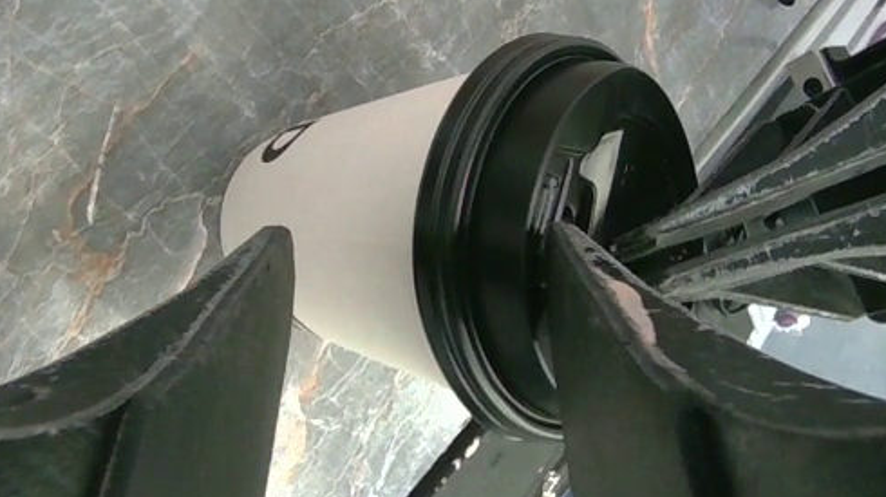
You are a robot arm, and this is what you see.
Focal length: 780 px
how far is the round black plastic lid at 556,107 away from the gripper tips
38 millimeters
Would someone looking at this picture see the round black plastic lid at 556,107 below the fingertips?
no
